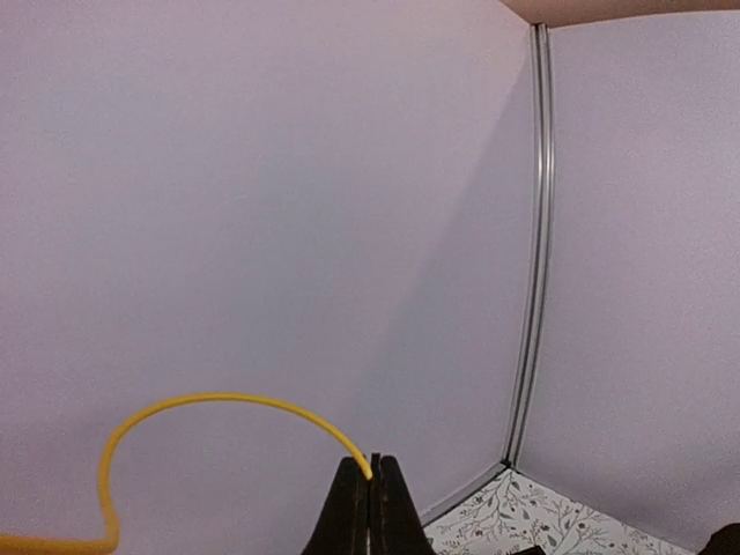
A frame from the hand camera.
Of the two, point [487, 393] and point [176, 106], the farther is point [487, 393].
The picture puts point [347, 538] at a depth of 60 mm.
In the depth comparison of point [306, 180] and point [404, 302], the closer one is point [306, 180].
